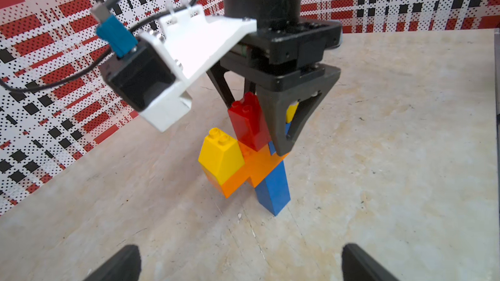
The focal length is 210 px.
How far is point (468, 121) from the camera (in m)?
0.304
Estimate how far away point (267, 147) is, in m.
0.210
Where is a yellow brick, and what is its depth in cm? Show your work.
Pixel: (221, 158)
Opposite edges: (203, 141), (237, 170)
Apparent span = √((237 - 203)² + (170 - 141)²) = 45 px
Physical span ≈ 3.9 cm
Depth = focal length · physical span / apparent span = 210 · 3.9 / 45 = 18.2 cm
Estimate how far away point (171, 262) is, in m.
0.270
